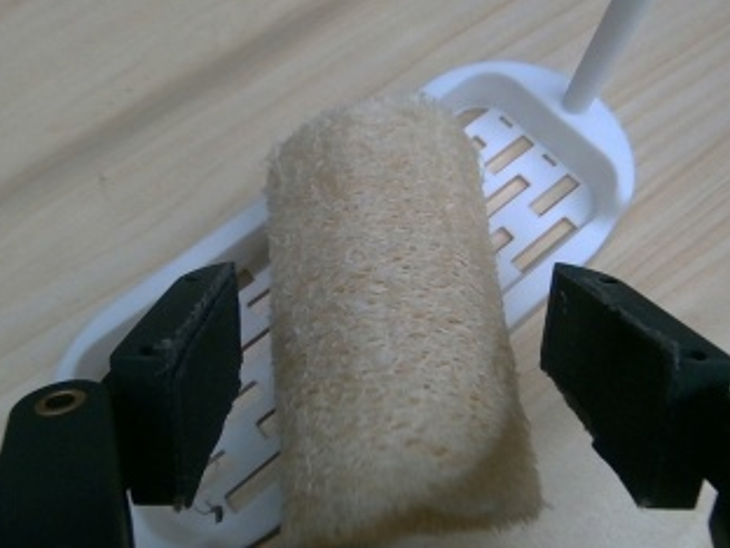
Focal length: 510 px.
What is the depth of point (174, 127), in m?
0.163
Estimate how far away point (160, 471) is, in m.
0.068
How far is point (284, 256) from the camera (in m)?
0.100
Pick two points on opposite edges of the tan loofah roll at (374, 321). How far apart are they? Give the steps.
True size ≈ 4.3 cm
Edge pixels: (272, 336), (499, 304)
Size in pixels = √((499 - 272)² + (336 - 304)²) = 229 px
